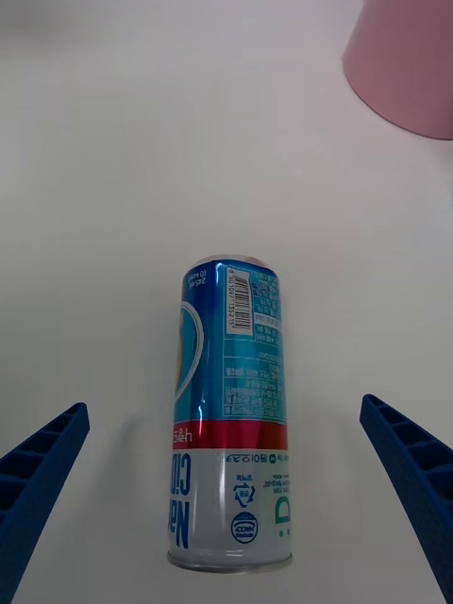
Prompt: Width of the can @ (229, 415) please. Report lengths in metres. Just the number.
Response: 0.050

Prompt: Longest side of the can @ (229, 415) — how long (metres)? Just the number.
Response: 0.127

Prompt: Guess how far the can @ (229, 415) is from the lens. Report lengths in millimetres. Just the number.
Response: 152

